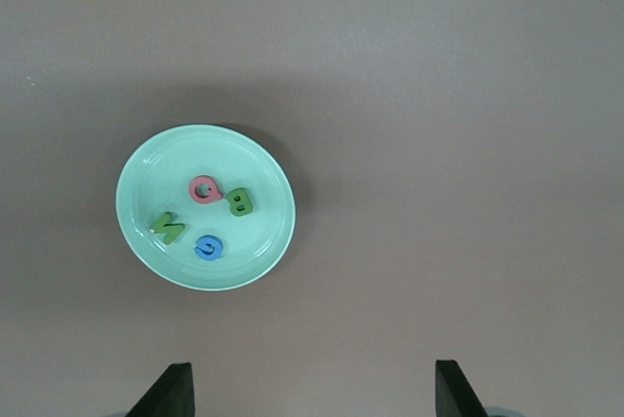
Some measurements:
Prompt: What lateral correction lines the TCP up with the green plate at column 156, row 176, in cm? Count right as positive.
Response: -19.7

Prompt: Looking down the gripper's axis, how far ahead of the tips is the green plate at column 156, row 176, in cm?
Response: 31.3

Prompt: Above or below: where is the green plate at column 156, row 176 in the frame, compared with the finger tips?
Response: above

